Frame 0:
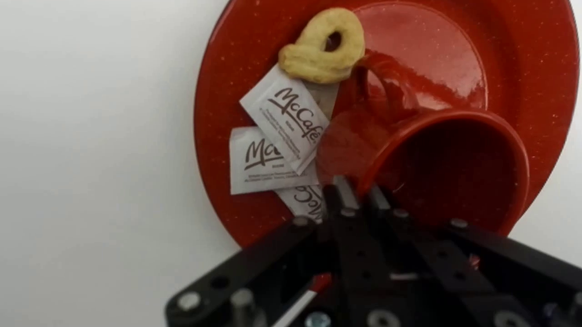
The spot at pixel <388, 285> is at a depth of 8.6 cm.
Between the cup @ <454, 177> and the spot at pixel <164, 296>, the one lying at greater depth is the spot at pixel <164, 296>.
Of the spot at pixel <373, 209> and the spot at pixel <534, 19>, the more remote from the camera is the spot at pixel <534, 19>.
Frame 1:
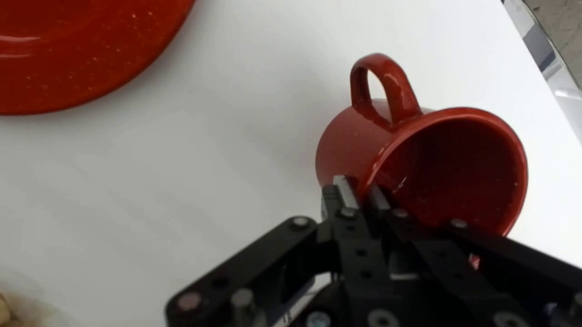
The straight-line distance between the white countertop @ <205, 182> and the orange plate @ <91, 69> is 10.7 cm.
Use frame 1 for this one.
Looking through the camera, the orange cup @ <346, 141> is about 18.1 cm away.
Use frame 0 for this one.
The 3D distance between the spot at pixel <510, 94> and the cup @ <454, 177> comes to 8.6 cm.
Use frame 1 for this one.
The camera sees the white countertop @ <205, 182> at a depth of 26.0 cm.
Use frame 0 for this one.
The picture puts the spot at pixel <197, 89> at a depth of 19.1 cm.
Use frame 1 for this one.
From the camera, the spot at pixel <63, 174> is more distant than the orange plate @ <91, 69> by 3.9 cm.
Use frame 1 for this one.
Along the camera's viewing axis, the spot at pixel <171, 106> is 23.8 cm out.
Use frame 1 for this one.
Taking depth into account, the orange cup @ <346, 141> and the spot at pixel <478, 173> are 7.8 cm apart.
